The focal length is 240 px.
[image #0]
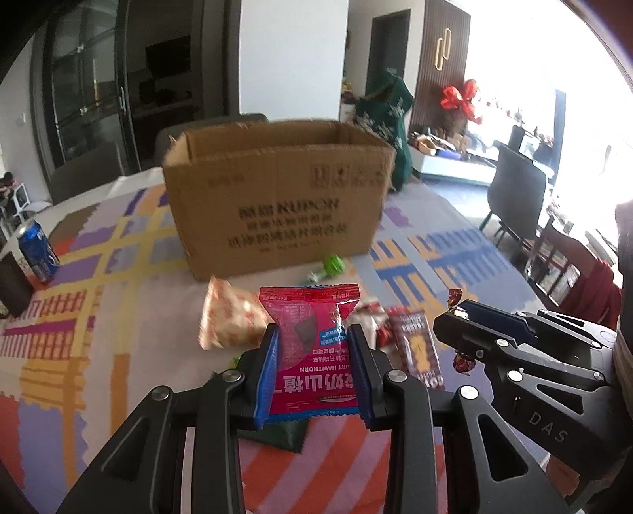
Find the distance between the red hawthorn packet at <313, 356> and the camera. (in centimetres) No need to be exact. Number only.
10
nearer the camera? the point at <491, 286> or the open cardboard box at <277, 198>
open cardboard box at <277, 198>
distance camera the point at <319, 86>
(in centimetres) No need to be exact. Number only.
113
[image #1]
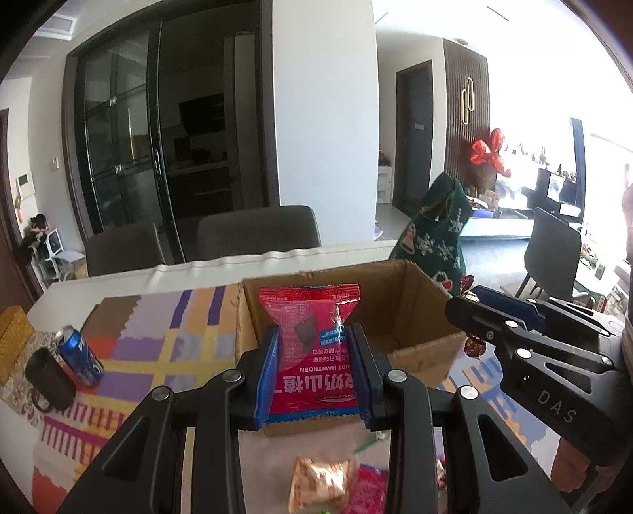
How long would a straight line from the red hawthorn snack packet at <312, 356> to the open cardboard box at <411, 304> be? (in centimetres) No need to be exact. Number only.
26
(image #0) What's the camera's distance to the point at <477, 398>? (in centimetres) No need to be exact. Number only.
6
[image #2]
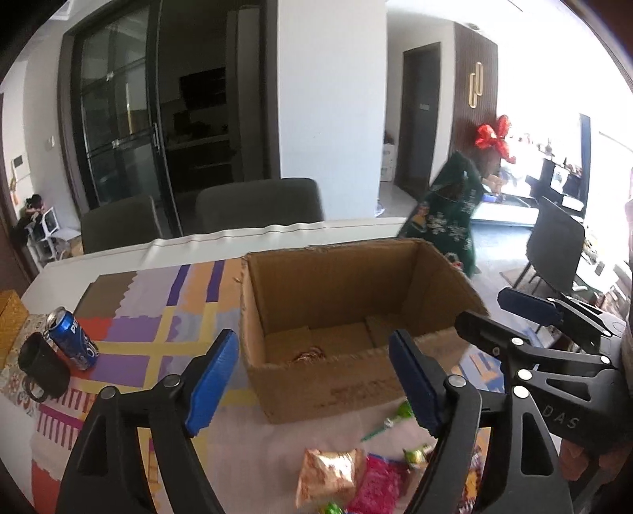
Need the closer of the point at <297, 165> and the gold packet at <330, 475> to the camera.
gold packet at <330, 475>
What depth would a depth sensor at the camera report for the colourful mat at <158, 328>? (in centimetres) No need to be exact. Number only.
36
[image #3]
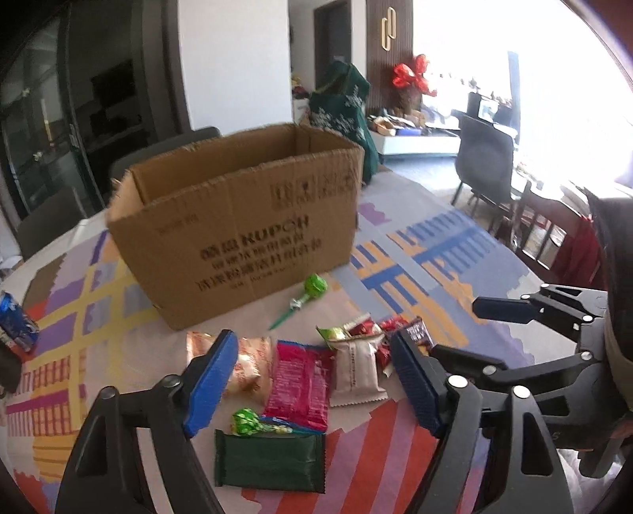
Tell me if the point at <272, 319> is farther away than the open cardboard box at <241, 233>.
yes
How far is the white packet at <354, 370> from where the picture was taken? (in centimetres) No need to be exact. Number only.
18
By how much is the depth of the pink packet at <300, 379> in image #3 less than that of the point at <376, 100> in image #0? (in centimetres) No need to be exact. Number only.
20
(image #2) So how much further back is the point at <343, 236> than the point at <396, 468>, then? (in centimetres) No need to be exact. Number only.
42
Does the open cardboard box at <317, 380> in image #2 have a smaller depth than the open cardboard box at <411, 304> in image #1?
yes
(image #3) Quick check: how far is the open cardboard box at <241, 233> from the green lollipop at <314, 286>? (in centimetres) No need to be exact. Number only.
10
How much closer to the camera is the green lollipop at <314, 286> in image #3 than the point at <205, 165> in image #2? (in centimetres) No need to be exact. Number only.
221
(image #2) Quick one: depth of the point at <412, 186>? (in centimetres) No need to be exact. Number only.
311
